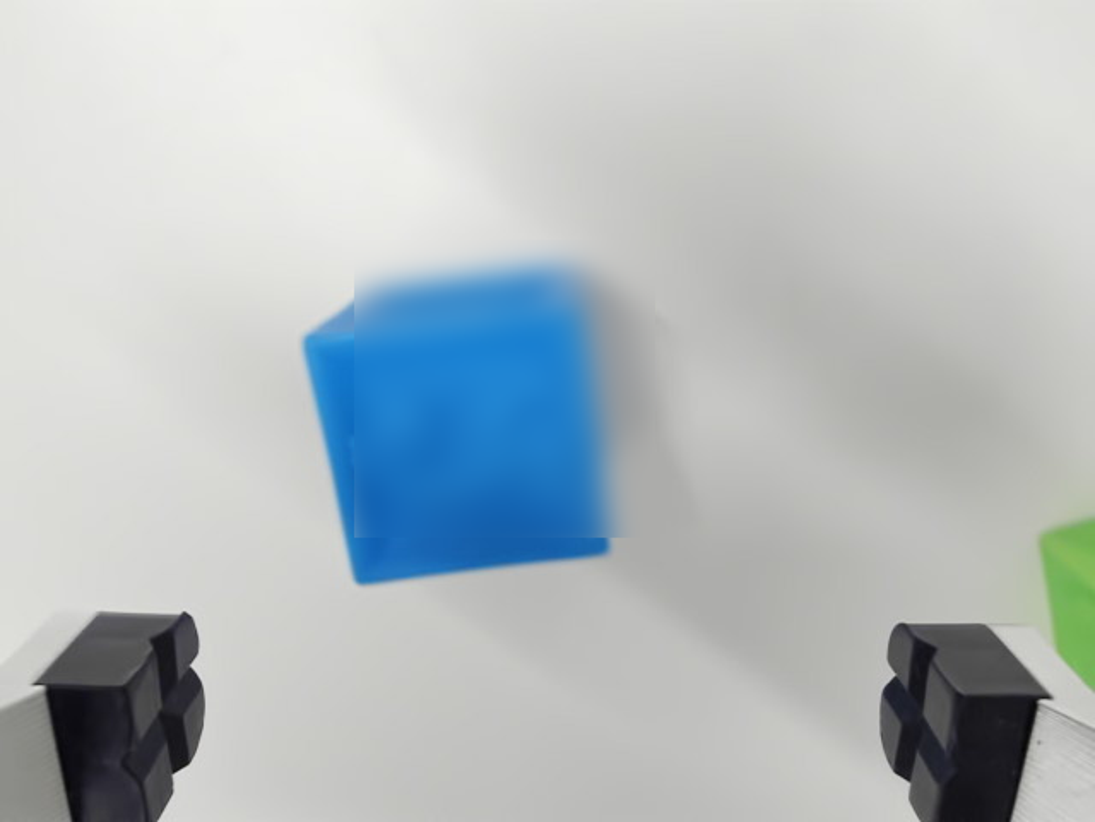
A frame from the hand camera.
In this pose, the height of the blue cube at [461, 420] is 5.1 centimetres.
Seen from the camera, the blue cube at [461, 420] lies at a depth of 17.3 centimetres.
